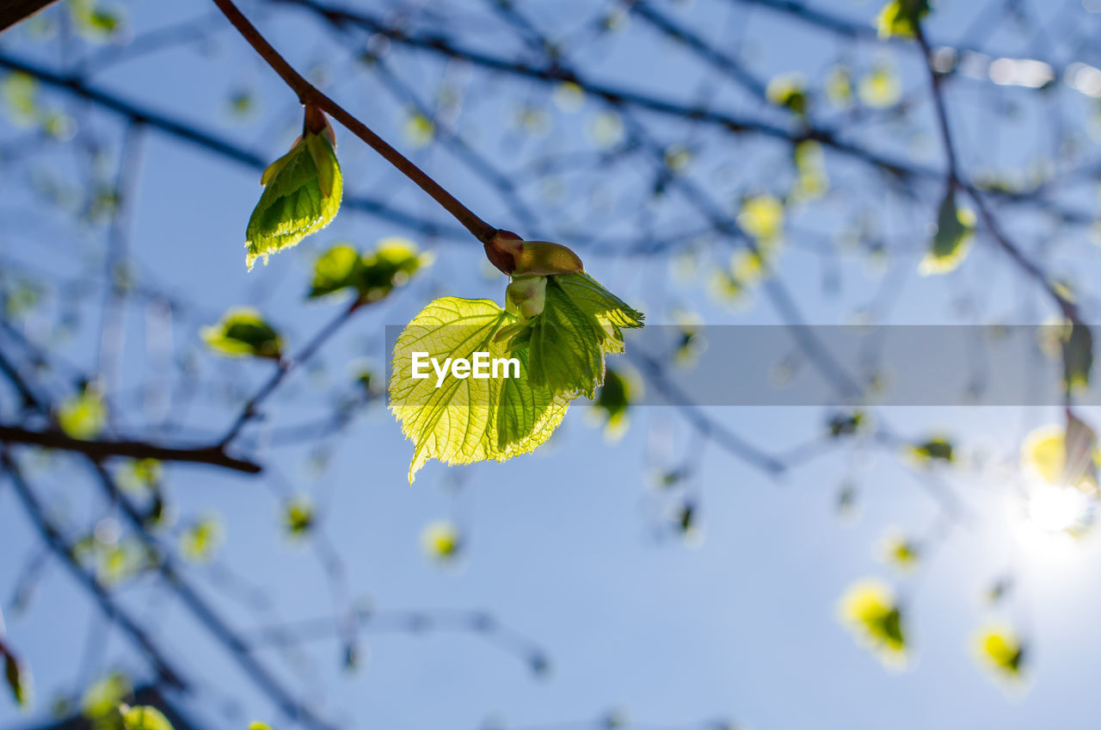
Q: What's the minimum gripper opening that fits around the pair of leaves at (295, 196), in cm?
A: 1.2 cm
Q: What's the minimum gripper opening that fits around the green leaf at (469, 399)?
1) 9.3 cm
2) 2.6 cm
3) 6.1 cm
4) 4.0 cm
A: 2) 2.6 cm
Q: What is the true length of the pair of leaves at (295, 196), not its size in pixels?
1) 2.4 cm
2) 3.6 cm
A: 1) 2.4 cm
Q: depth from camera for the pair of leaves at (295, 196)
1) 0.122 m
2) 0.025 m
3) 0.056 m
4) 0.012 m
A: 1) 0.122 m
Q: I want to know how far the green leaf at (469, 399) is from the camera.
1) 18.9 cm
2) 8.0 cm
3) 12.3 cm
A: 3) 12.3 cm
